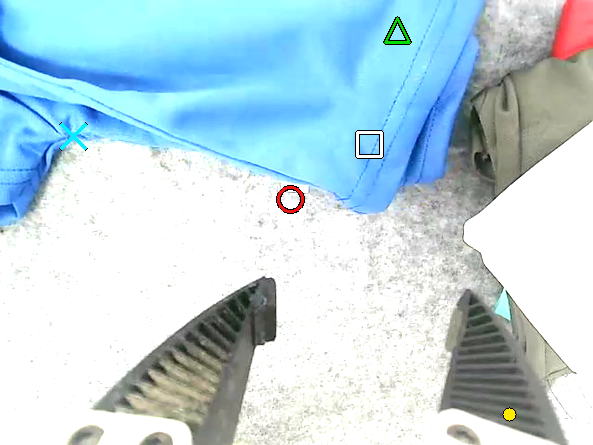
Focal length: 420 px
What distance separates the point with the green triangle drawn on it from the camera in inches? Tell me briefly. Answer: Close to 7.3in.
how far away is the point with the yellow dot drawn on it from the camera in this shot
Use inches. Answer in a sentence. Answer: The depth is 3.2in.
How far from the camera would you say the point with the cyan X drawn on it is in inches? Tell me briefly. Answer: About 8.2in.
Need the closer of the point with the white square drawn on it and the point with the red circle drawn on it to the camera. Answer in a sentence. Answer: The point with the white square drawn on it, I think.
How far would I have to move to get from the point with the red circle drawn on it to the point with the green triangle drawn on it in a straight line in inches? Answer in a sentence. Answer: My estimate is 3.8in.
